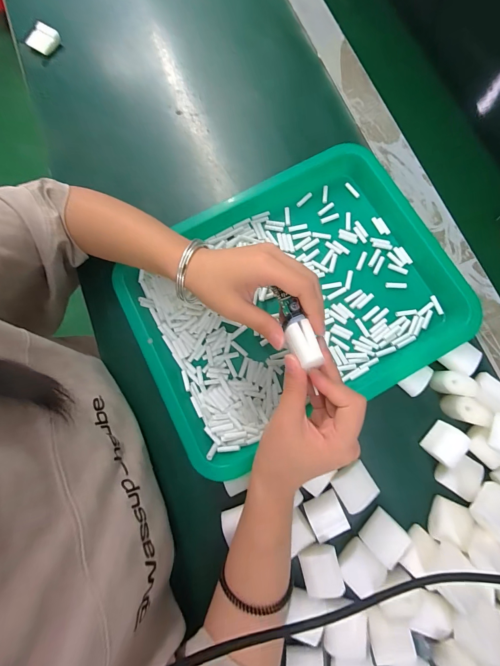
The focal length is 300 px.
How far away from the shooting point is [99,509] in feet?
0.805

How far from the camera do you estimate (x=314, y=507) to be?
30.1 centimetres

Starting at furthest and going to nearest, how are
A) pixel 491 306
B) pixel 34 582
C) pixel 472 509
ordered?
pixel 491 306 → pixel 472 509 → pixel 34 582

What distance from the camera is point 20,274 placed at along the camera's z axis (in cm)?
28.8

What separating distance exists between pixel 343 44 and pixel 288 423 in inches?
20.19

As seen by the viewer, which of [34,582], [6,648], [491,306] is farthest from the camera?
[491,306]

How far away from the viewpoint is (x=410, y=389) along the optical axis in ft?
0.989

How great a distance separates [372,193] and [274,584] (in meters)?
0.391

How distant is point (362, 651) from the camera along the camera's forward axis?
11.01 inches

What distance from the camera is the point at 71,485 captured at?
0.788 feet

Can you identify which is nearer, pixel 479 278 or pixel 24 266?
pixel 24 266

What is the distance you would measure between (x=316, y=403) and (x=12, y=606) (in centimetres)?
20.8

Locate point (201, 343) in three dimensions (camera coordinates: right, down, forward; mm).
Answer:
(-50, 8, 341)

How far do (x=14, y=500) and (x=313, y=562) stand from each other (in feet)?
0.780

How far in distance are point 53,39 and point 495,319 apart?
67.6cm

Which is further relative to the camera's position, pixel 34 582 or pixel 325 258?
pixel 325 258

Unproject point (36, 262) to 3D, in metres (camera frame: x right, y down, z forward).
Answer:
(-0.197, -0.070, 0.299)

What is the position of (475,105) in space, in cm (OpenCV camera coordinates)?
(71.2, -71.7, 81.2)

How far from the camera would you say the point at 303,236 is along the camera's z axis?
1.130 ft

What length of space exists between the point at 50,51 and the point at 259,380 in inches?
21.20

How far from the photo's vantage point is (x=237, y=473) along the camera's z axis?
0.298m

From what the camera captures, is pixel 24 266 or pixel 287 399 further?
pixel 24 266

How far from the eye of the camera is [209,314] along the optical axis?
0.341 meters
